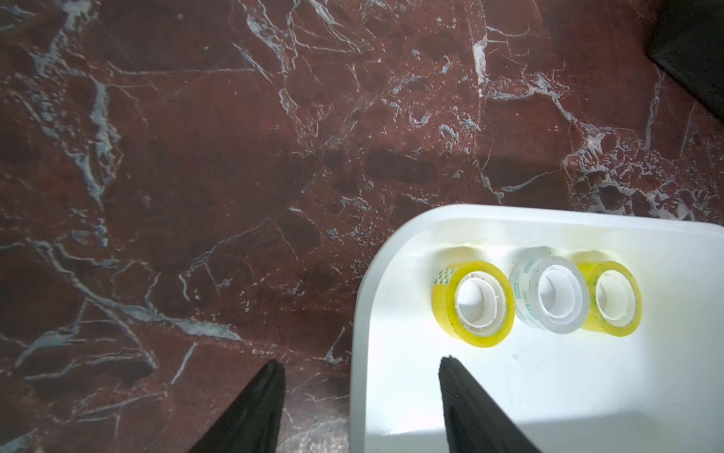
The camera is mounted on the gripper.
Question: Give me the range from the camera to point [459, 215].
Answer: Approximately 10.9 cm.

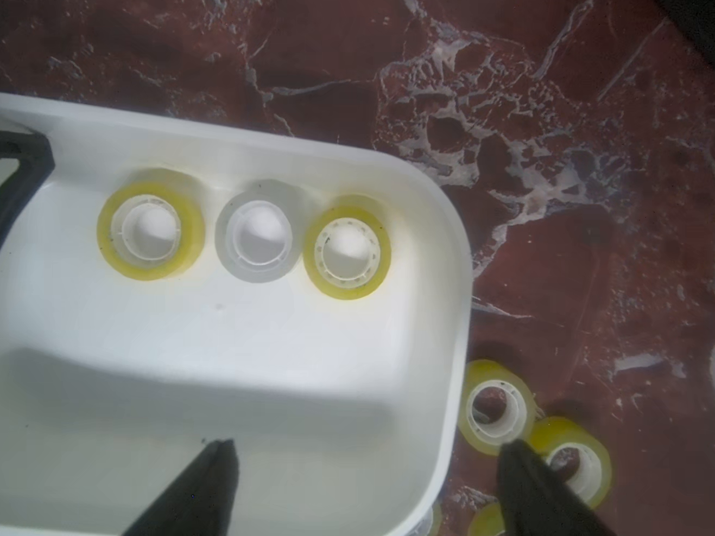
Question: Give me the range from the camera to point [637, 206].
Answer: Approximately 22.5 cm.

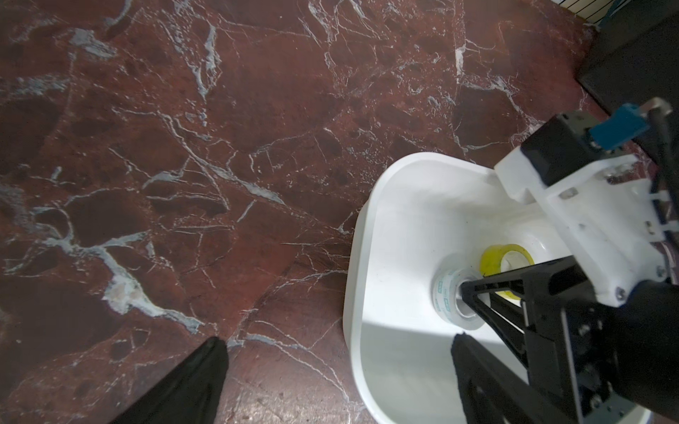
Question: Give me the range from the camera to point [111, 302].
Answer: Approximately 16.1 cm.

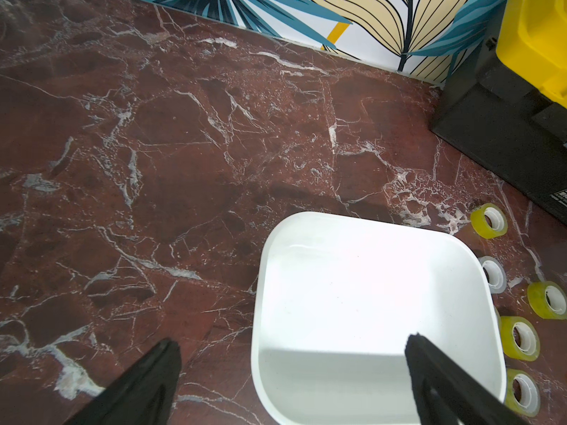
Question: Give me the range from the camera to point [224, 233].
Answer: Approximately 27.5 cm.

